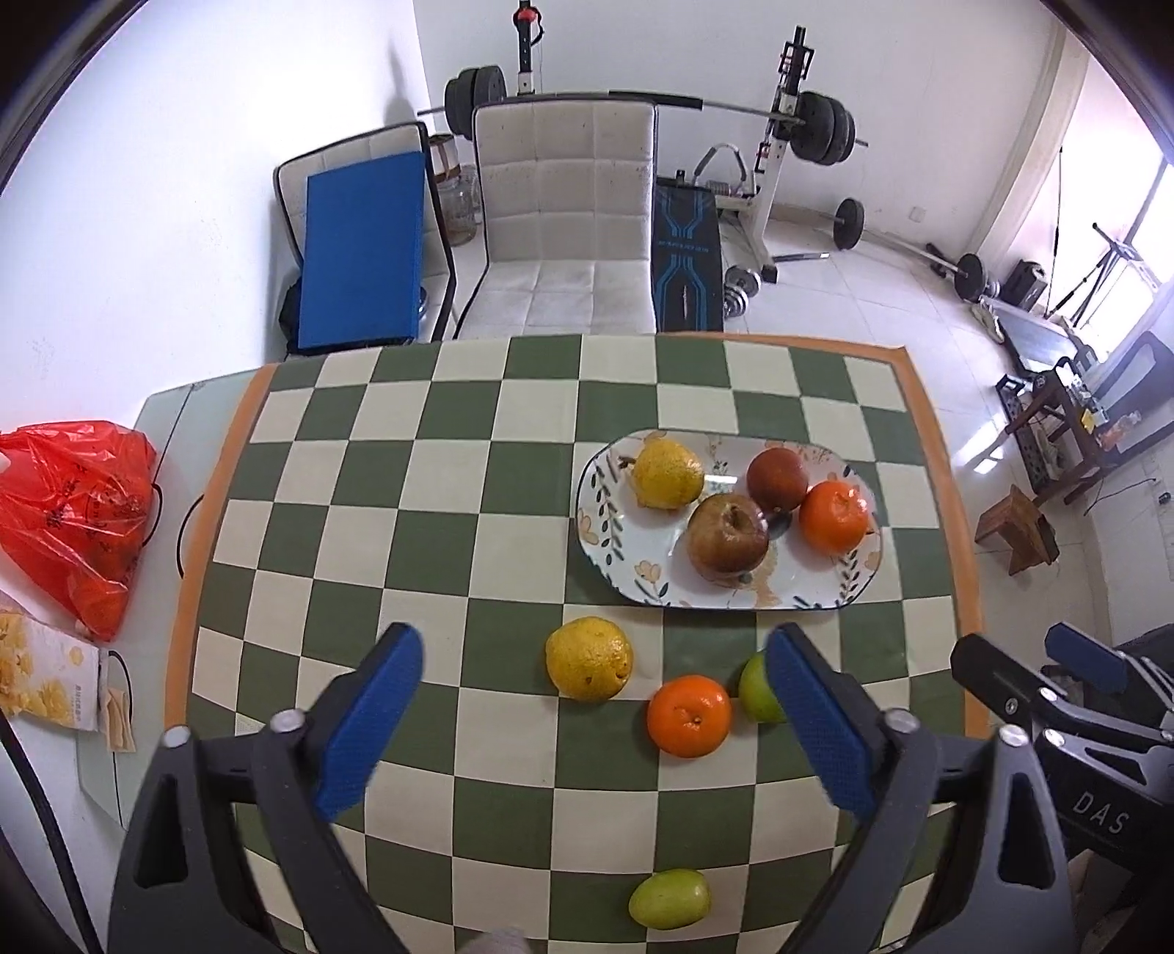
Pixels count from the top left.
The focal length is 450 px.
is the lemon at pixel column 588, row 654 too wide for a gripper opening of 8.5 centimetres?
No
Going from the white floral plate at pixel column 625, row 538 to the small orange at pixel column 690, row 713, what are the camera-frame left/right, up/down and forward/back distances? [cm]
Right: 3.8 centimetres, down: 11.0 centimetres, back: 9.3 centimetres
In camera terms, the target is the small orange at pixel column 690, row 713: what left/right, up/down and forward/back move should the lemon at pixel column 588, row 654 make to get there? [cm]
Right: 6.7 centimetres, down: 4.2 centimetres, back: 0.8 centimetres
